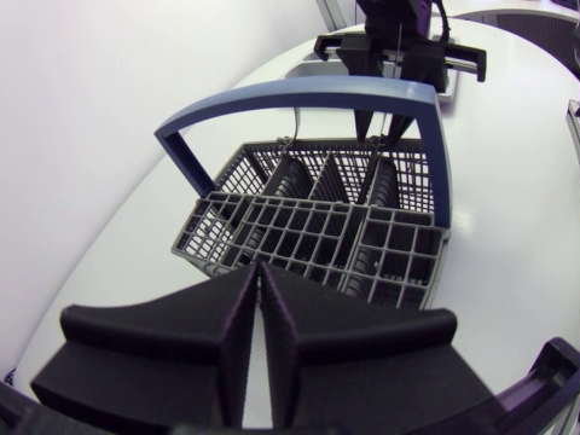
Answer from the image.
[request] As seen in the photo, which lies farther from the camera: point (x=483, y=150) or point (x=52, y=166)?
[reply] point (x=52, y=166)
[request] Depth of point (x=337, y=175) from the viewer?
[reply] 26.6 centimeters
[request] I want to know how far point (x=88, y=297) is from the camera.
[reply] 43.2 centimeters
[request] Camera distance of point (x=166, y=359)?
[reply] 3.6 centimeters
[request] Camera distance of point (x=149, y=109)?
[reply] 61.3 centimeters
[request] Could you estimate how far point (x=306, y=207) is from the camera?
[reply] 21.1 centimeters
